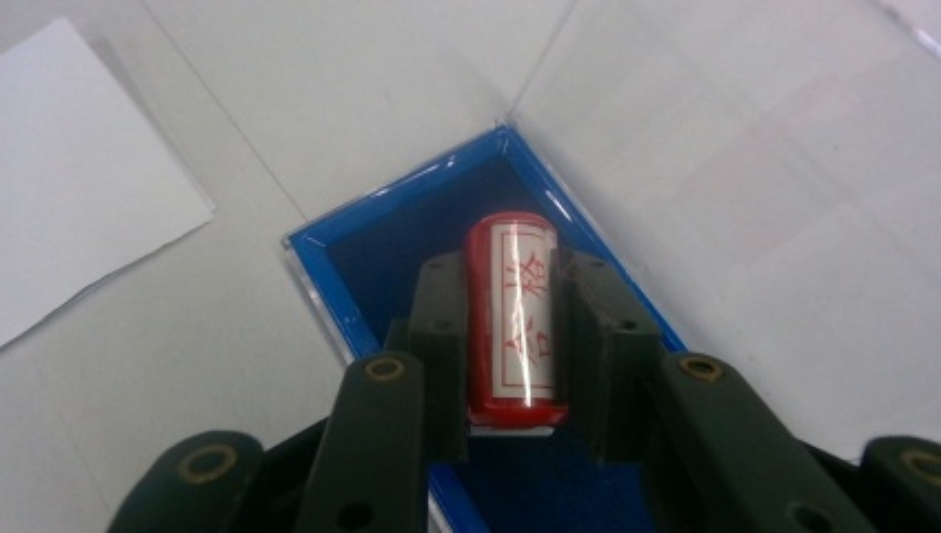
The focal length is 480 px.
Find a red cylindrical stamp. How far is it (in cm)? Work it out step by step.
Pixel: (511, 243)
Edges: (511, 212), (517, 427)
Size in the image = sqrt((517 - 511)^2 + (427 - 212)^2) = 215 px
Real size: about 4.1 cm
Depth = focal length * real size / size in the image = 480 * 4.1 / 215 = 9.2 cm
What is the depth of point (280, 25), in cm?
19.8
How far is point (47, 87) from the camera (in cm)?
17.5
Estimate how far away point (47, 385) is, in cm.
14.4
